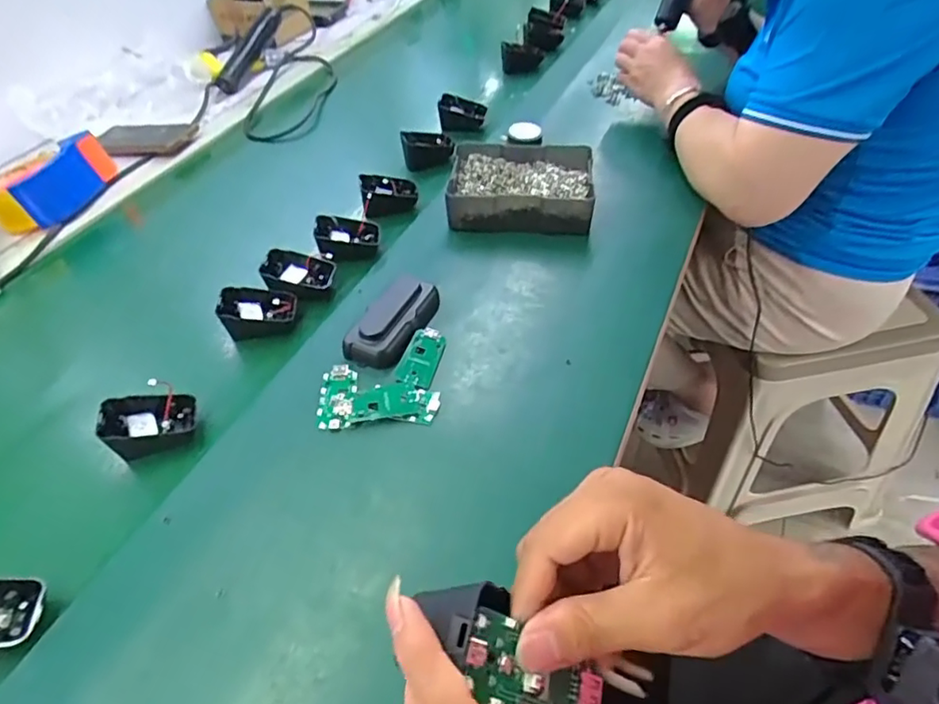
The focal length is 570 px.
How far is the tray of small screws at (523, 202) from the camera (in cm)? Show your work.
Edges: (445, 190), (595, 194)
True size: about 17.0 cm
Size in pixels = sqrt((595 - 445)^2 + (194 - 190)^2) = 150 px
Depth = focal length * true size / size in pixels = 570 * 17.0 / 150 = 64.6 cm
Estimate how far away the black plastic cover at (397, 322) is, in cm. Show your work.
Edges: (425, 282), (359, 365)
True size: about 9.7 cm
Size in pixels = sqrt((425 - 359)^2 + (365 - 282)^2) = 106 px
Depth = focal length * true size / size in pixels = 570 * 9.7 / 106 = 52.2 cm
